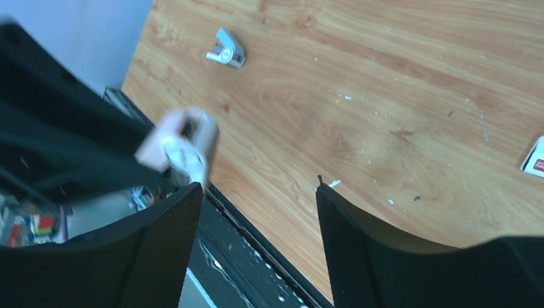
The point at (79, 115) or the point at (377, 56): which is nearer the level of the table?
the point at (377, 56)
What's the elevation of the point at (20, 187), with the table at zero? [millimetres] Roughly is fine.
262 millimetres
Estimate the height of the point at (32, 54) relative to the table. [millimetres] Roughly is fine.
266 millimetres
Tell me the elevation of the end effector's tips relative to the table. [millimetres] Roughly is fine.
191 millimetres
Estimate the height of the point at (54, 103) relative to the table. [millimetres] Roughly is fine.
253 millimetres
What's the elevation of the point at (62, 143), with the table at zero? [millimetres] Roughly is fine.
254 millimetres
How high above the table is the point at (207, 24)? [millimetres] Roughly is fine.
0 millimetres
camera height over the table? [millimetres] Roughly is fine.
310 millimetres
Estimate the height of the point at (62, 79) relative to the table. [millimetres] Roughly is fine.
252 millimetres
